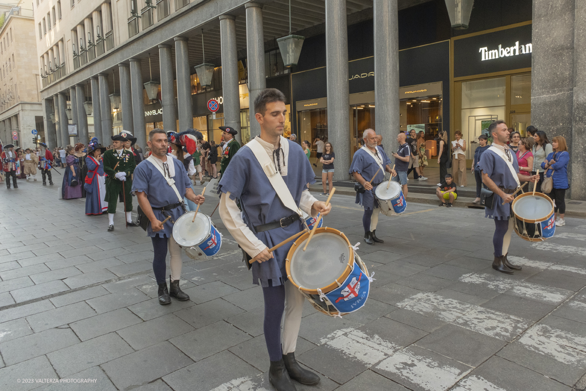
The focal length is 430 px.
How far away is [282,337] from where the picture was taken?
3068mm

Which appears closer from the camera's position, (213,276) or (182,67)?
(213,276)

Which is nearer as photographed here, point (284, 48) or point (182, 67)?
point (284, 48)

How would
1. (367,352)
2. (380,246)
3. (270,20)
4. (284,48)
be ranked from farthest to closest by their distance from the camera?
(270,20) → (284,48) → (380,246) → (367,352)

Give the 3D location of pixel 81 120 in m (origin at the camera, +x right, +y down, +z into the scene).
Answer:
(-17.93, -6.35, 36.25)

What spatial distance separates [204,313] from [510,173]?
392 cm

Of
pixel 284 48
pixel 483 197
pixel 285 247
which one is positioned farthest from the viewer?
pixel 284 48

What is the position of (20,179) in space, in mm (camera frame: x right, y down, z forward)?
(-16579, -994, 26016)

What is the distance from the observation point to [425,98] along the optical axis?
16.9 m

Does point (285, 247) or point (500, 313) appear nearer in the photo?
point (285, 247)

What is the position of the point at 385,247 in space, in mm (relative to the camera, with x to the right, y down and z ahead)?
(1439, 809, 6656)

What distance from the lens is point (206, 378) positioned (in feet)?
9.86

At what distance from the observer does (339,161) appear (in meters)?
14.8

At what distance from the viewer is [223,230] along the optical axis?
27.6 ft

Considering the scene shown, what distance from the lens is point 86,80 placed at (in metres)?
33.5

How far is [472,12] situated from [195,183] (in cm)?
1232

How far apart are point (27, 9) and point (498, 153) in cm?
7100

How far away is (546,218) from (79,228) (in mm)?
8679

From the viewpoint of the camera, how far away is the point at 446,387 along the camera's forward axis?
2.82m

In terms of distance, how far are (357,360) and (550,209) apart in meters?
3.09

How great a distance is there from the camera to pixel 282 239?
9.05ft

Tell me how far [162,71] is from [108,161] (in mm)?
14780

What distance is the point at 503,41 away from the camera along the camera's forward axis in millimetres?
14359
